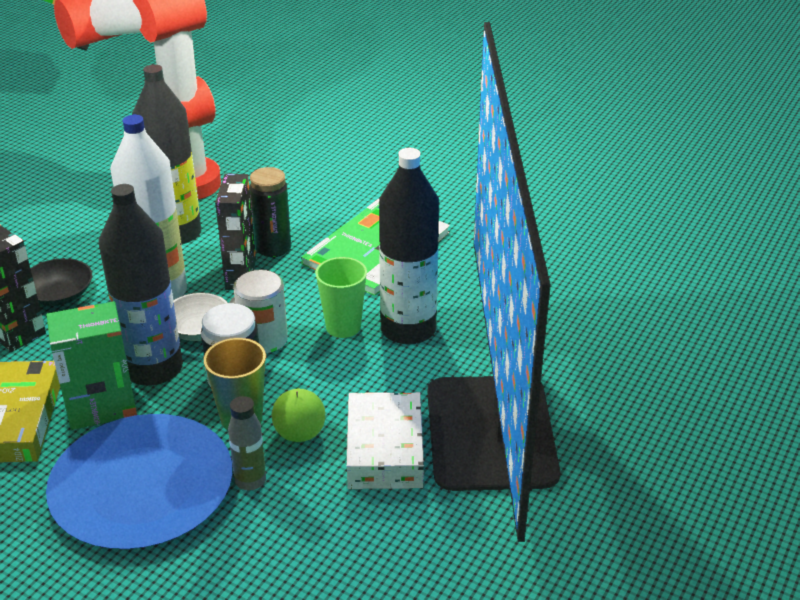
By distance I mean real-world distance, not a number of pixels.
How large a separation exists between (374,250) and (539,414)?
0.462 m

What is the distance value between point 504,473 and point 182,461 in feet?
1.430

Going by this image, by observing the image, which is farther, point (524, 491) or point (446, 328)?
point (446, 328)

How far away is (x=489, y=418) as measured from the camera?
63.17 inches

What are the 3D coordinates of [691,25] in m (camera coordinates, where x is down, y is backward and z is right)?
(-0.645, -2.676, 0.685)

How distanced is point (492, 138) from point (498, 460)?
1.417ft

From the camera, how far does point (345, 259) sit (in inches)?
68.78

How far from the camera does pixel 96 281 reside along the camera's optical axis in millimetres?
1877

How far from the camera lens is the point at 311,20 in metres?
2.698

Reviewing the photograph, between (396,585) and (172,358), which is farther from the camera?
(172,358)

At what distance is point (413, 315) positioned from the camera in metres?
1.715

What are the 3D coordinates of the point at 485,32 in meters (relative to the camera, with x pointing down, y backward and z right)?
(-0.358, -1.523, 0.114)

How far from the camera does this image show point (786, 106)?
2.359 m

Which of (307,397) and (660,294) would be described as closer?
(307,397)

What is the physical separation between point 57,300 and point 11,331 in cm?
9.9

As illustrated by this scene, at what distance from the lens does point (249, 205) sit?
1844 mm

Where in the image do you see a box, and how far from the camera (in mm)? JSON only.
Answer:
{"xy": [235, 228], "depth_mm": 1783}

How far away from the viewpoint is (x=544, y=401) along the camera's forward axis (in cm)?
163.3
